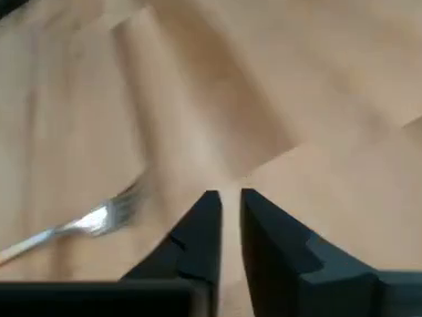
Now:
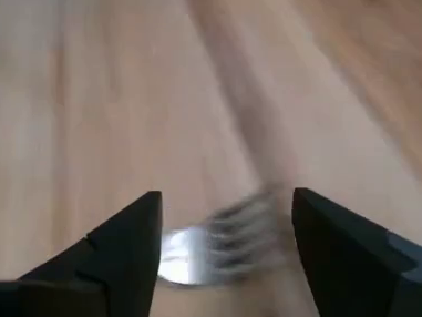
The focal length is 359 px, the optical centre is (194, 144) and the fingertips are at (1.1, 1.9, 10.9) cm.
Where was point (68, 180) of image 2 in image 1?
[32, 189]
